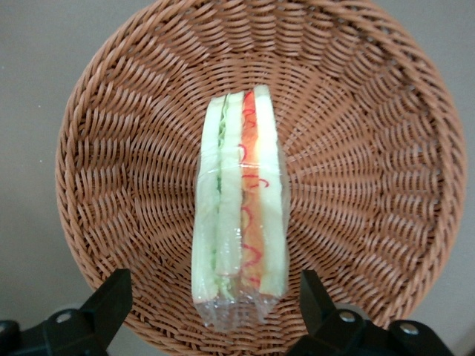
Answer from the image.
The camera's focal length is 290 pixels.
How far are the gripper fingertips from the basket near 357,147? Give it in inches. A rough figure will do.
6 inches

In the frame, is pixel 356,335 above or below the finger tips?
below

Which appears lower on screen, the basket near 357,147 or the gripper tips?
the gripper tips

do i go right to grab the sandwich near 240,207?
yes

